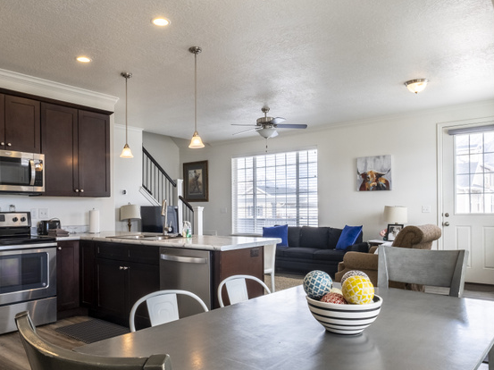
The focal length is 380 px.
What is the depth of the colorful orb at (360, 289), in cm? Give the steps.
Edge pixels: (341, 289), (374, 289)
True size ≈ 11.3 cm
Apparent size = 374 - 341 = 33 px
Depth = focal length · true size / apparent size = 380 · 11.3 / 33 = 130.1 cm
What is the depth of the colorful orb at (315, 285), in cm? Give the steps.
Edge pixels: (317, 269), (317, 300)
True size ≈ 10.9 cm
Apparent size = 300 - 269 = 31 px
Depth = focal length · true size / apparent size = 380 · 10.9 / 31 = 133.6 cm
